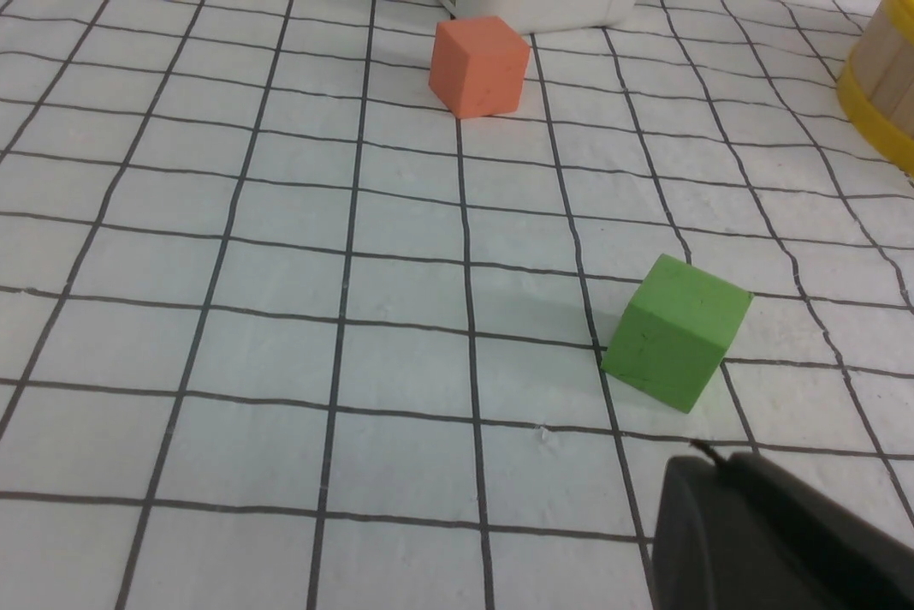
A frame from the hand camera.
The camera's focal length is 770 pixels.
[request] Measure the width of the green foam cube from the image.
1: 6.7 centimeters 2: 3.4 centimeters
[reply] 2
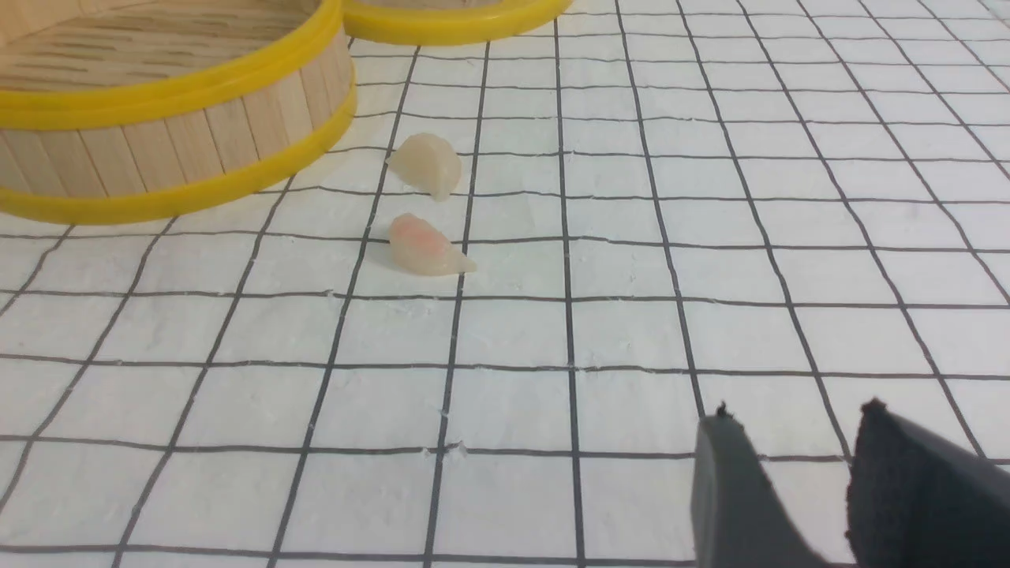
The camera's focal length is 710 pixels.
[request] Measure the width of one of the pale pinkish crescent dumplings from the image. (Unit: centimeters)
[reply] 2.2 centimeters
